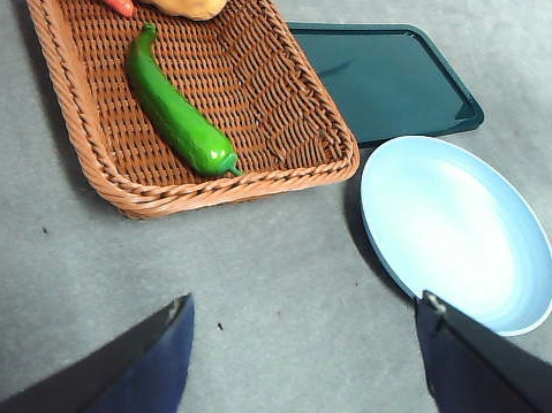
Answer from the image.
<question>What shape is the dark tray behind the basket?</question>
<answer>A rectangle with rounded corners</answer>
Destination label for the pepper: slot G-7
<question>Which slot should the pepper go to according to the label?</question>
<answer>The pepper should go to slot G-7.</answer>
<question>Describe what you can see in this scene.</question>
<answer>A woven basket holding a few pieces of produce, including a long pepper, sits on a grey surface. Next to it are a dark rectangular tray and a pale plate. Two dark gripper fingers reach in from the bottom of the view.</answer>
<question>distance between the bare grey table at (274, 365) and the brown woven wicker basket at (309, 117)? Reply in plain English.</question>
<answer>As the crow flies, the bare grey table at (274, 365) to the brown woven wicker basket at (309, 117) is 0.189 meters.</answer>
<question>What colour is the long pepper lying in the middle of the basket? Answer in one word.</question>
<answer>Green</answer>
